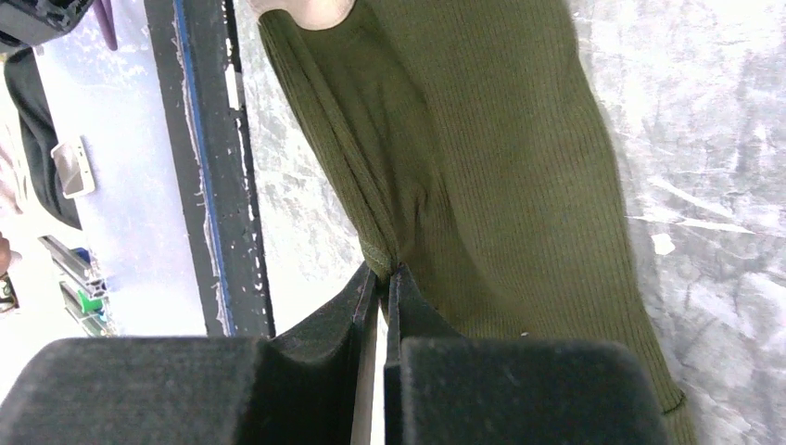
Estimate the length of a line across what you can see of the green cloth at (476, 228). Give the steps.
Actual size ≈ 9.1 cm
Edges: (368, 264), (618, 183)
Apparent size = √((618 - 368)² + (264 - 183)²) = 263 px
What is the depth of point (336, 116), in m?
0.151
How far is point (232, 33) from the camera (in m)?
0.272
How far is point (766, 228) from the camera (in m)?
0.120
